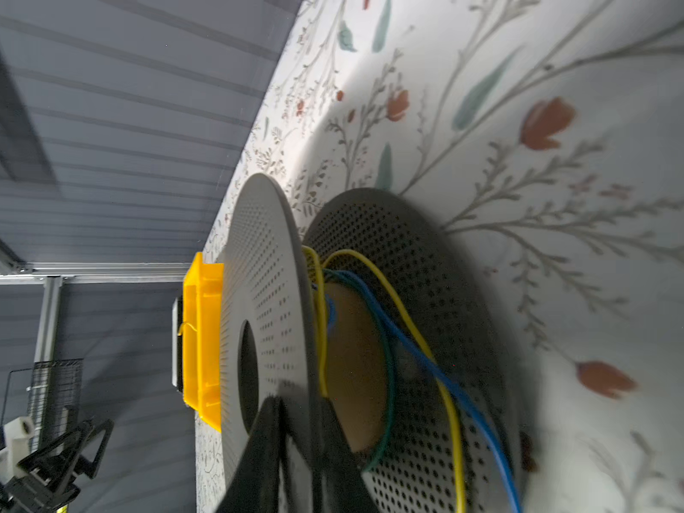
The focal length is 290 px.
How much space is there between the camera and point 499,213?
0.385ft

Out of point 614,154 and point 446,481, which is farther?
point 446,481

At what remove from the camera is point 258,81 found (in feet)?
1.198

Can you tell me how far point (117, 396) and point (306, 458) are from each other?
952 millimetres

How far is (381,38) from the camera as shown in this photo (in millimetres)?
170

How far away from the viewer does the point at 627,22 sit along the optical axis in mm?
91

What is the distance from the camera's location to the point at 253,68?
1.141 ft

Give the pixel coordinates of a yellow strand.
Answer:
(452, 422)

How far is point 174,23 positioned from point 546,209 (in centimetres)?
36.6

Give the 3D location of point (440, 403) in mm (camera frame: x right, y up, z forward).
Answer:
(39, -56, 125)

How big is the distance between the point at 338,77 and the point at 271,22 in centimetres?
17.3

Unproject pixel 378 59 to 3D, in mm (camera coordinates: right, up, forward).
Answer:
(20, 109, 172)

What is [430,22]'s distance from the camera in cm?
14.3

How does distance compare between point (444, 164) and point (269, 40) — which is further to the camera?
point (269, 40)

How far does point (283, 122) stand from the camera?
28.7 centimetres

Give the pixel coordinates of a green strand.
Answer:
(390,377)

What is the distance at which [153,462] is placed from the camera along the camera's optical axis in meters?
0.733

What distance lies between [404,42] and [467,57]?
0.143ft
